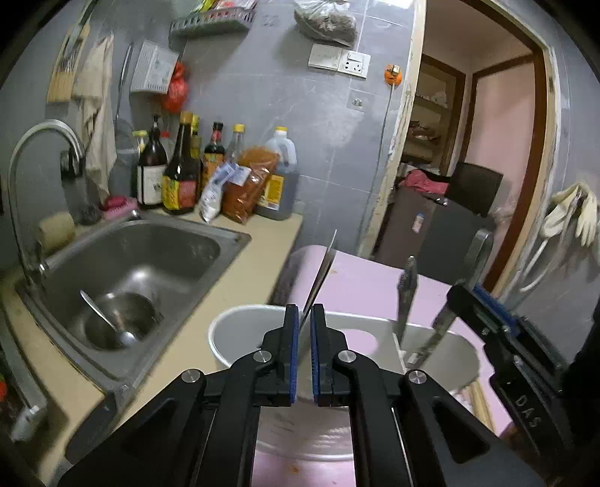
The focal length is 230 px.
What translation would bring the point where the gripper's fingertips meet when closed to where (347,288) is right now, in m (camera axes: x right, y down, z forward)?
(0.081, 0.028, 0.262)

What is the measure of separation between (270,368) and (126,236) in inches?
22.56

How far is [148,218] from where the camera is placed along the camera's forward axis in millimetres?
489

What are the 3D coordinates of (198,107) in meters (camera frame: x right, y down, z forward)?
(-0.334, -0.472, 0.585)

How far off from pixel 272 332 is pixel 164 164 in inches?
23.57

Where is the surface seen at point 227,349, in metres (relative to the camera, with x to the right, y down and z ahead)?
(-0.041, 0.054, 0.117)

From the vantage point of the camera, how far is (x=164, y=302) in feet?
1.521

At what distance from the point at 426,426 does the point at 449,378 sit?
0.128 m

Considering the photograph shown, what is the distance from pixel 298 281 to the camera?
0.397 metres

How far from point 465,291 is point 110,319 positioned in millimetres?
563

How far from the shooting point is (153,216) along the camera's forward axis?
500mm

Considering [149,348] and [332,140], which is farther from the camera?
[332,140]

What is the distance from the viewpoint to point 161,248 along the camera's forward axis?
497 mm

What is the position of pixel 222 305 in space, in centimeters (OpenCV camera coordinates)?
(-10.8, 7.3, 29.8)

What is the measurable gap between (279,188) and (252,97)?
0.311 meters

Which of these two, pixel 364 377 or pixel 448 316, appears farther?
pixel 448 316

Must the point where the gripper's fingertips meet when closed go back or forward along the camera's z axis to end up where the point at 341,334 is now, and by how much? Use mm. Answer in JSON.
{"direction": "back", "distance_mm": 35}

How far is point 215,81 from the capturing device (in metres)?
0.544

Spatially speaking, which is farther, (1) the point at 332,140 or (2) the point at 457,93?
(2) the point at 457,93

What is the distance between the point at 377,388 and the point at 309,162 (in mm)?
651

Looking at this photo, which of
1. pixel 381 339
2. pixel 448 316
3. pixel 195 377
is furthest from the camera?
pixel 381 339

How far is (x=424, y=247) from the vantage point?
105.6cm

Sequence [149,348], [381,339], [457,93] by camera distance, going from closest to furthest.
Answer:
[381,339] < [149,348] < [457,93]

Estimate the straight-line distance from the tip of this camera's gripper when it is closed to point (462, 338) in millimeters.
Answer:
138

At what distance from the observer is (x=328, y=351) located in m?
0.083

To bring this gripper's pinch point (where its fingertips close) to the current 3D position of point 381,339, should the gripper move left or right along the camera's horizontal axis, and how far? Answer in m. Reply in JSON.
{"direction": "right", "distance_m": 0.061}

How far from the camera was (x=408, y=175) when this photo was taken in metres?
1.571
